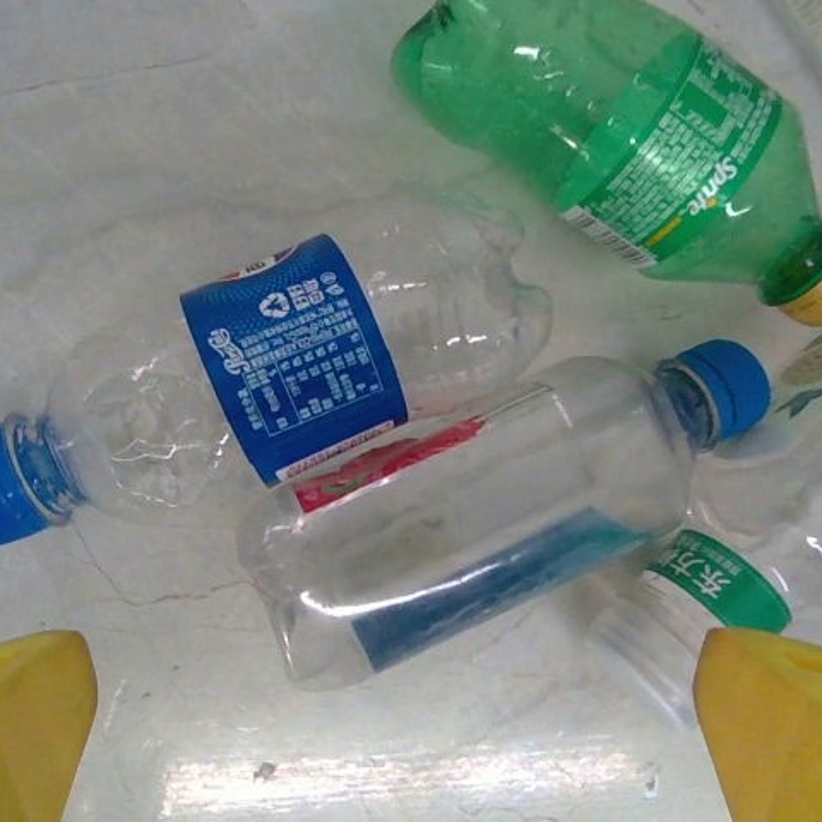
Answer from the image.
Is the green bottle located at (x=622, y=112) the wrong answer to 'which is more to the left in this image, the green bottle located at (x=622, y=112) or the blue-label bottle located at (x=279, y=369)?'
Yes.
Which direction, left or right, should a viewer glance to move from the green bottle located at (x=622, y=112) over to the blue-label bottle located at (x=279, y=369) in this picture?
Left.
